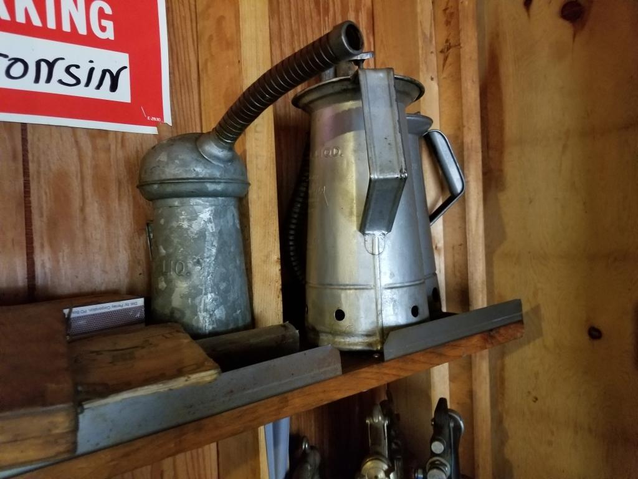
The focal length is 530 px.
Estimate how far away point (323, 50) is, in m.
0.377
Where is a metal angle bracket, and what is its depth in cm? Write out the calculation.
Pixel: (451, 329)
Edges: (383, 348), (521, 309)
Size in the image = sqrt((521 - 383)**2 + (348 - 309)**2) = 143 px
Actual size ~ 14.6 cm
Depth = focal length * actual size / size in the image = 530 * 14.6 / 143 = 54.1 cm
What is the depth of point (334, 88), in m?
0.509
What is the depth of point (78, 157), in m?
0.538
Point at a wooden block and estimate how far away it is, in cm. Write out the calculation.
Pixel: (138, 363)
Edges: (73, 369), (209, 357)
Size in the image = sqrt((209 - 73)**2 + (369 - 357)**2) = 137 px
Actual size ~ 9.8 cm
Depth = focal length * actual size / size in the image = 530 * 9.8 / 137 = 37.9 cm
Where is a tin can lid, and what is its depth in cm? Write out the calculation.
Pixel: (189, 172)
Edges: (139, 167), (247, 178)
Size in the image = sqrt((247 - 139)**2 + (178 - 167)**2) = 109 px
Actual size ~ 9.4 cm
Depth = focal length * actual size / size in the image = 530 * 9.4 / 109 = 45.7 cm
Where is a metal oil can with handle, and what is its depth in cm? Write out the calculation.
Pixel: (369, 208)
Edges: (367, 348), (372, 70)
Size in the image = sqrt((372 - 367)**2 + (348 - 70)**2) = 278 px
Actual size ~ 27.0 cm
Depth = focal length * actual size / size in the image = 530 * 27.0 / 278 = 51.5 cm
